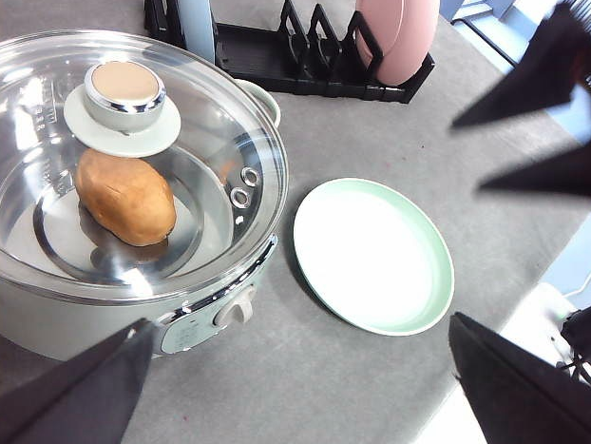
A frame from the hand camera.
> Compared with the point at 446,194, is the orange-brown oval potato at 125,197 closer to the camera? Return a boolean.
True
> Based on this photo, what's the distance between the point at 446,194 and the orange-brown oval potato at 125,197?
456 mm
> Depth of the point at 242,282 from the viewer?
308 mm
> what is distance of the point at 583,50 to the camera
256 mm
